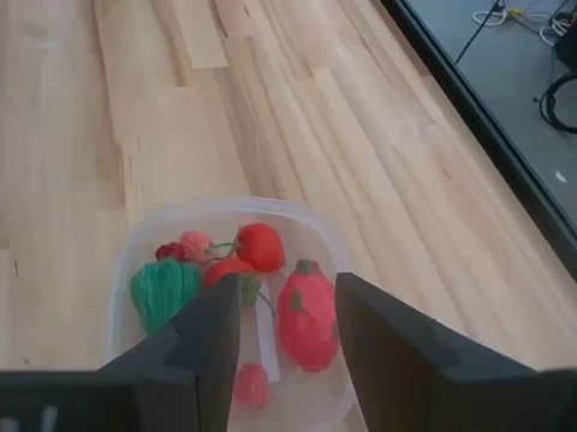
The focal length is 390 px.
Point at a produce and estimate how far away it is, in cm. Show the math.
Position in the image: (165, 283)
Edges: (137, 311), (189, 263)
Size in the image = √((189 − 137)² + (311 − 263)²) = 71 px
Actual size ≈ 4.7 cm
Depth = focal length × actual size ÷ size in the image = 390 × 4.7 ÷ 71 = 25.8 cm
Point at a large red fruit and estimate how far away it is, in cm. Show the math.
Position in the image: (309, 340)
Edges: (301, 259), (311, 370)
Size in the image = √((311 − 301)² + (370 − 259)²) = 111 px
Actual size ≈ 7.7 cm
Depth = focal length × actual size ÷ size in the image = 390 × 7.7 ÷ 111 = 27.1 cm
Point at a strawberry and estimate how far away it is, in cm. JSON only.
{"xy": [253, 384], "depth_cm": 25.9}
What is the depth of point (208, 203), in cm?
35.2
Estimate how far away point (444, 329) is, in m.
0.072
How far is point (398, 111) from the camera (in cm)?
44.7
